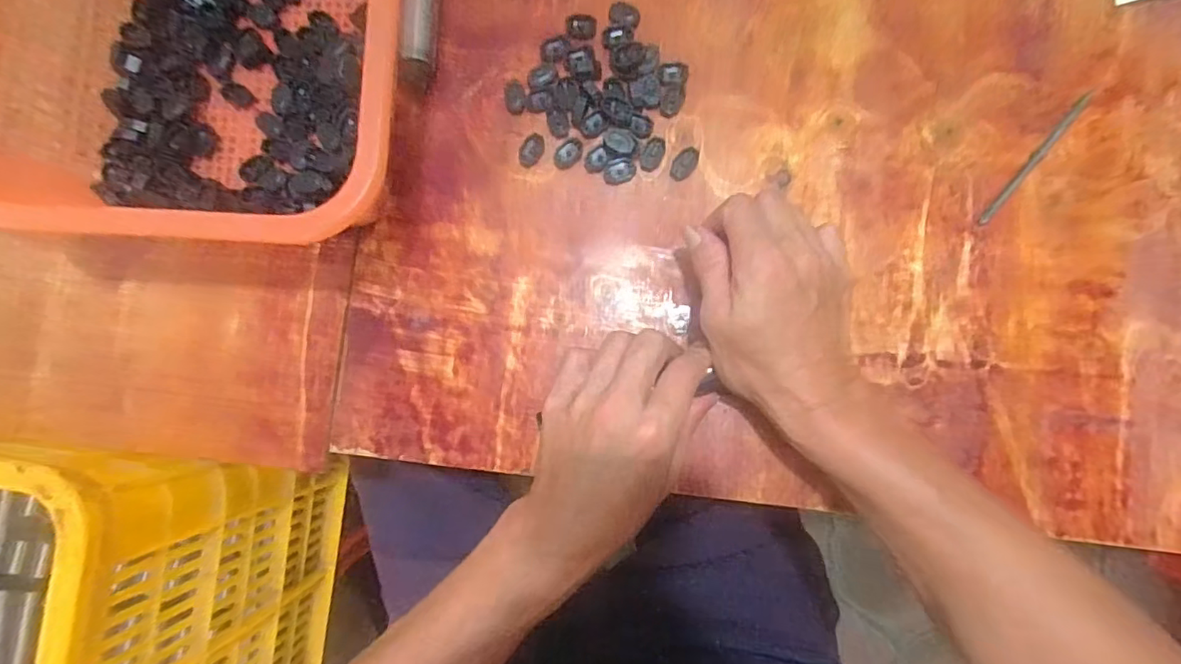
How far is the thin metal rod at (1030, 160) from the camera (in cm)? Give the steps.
Edge pixels: (1092, 91), (977, 225)
Physical size ≈ 11.5 cm
Size in the image = √((1092 - 977)² + (225 - 91)²) = 177 px
Focal length ≈ 550 px
Distance = focal length × physical size / size in the image = 550 × 11.5 / 177 = 35.7 cm
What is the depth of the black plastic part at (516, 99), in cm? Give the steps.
Edge pixels: (515, 79), (515, 115)
Physical size ≈ 2.5 cm
Size in the image = 115 - 79 = 36 px
Distance = focal length × physical size / size in the image = 550 × 2.5 / 36 = 38.2 cm
